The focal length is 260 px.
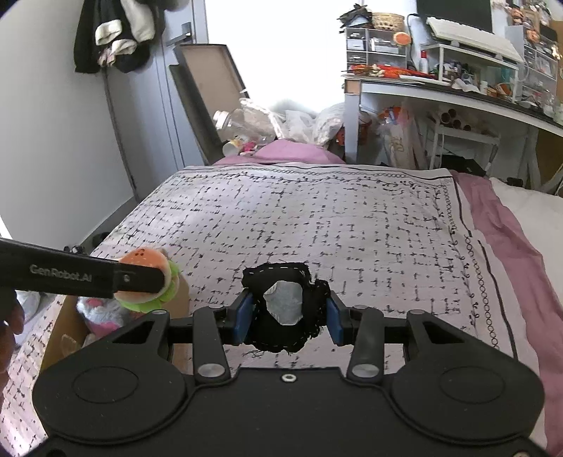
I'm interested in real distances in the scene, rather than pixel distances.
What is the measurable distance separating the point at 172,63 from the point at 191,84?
20.48 inches

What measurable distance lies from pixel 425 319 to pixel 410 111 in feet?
3.226

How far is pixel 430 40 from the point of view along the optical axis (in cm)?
64.5

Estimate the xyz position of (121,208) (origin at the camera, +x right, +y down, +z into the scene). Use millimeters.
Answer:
(-1121, -154, 1493)

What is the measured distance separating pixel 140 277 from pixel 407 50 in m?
1.037

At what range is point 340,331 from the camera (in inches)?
3.65

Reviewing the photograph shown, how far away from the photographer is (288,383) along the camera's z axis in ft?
0.174

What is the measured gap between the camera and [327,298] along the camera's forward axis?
0.418ft

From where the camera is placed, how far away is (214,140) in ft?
2.835

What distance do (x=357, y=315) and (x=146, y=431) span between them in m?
0.081

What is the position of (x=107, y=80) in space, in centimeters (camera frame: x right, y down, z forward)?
(-112.7, -93.5, 112.9)

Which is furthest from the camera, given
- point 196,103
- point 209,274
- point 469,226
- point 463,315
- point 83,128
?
point 83,128

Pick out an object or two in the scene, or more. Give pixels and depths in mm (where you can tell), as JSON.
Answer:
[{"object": "cluttered desk", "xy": [457, 84], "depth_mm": 594}, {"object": "black stitched fabric toy", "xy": [285, 306], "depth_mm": 129}, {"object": "box", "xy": [67, 327]}, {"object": "burger plush", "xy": [144, 258], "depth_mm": 179}]

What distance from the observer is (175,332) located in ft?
0.270

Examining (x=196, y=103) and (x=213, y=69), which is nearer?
(x=196, y=103)

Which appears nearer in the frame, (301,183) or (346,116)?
(301,183)

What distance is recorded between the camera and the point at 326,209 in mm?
502

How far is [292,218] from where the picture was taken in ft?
1.618
